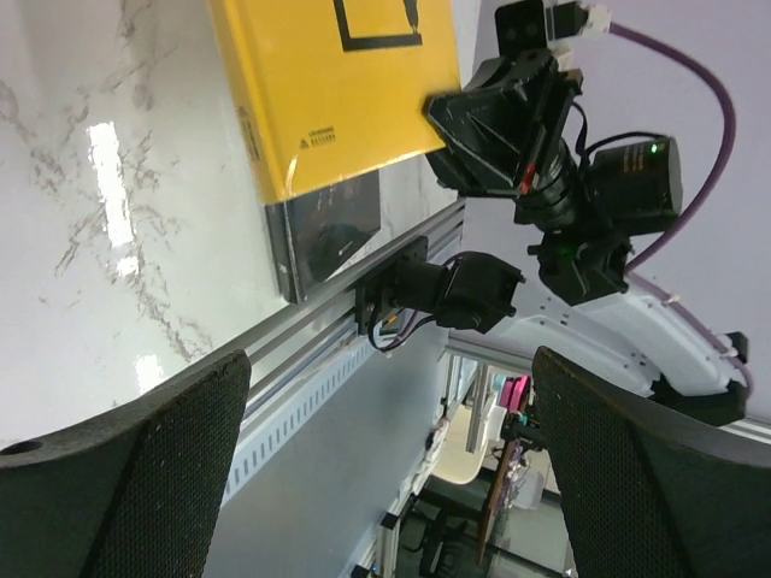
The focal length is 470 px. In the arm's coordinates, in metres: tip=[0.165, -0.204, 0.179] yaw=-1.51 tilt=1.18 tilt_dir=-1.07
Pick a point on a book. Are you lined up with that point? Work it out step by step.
Book: pixel (333, 77)
Where the gripper would land if lowered straight down: (45, 260)
Gap right in the image ≈ 0.086 m
Gap up in the image ≈ 0.073 m
Image right, in the arm's axes = (cos(yaw), sin(yaw)) = (cos(-1.51), sin(-1.51)) = (0.061, -0.998)
Image up, in the arm's axes = (-sin(yaw), cos(yaw)) = (0.998, 0.061)
Move = gap right * image right + gap up * image up = 0.086 * (0.061, -0.998) + 0.073 * (0.998, 0.061) = (0.078, -0.081) m
New position = tip + move = (0.165, -0.204) + (0.078, -0.081) = (0.243, -0.285) m
Distance to move = sqrt(0.078^2 + (-0.081)^2) = 0.112 m
Lined up (within 0.02 m)? 0.112 >= 0.02, so no
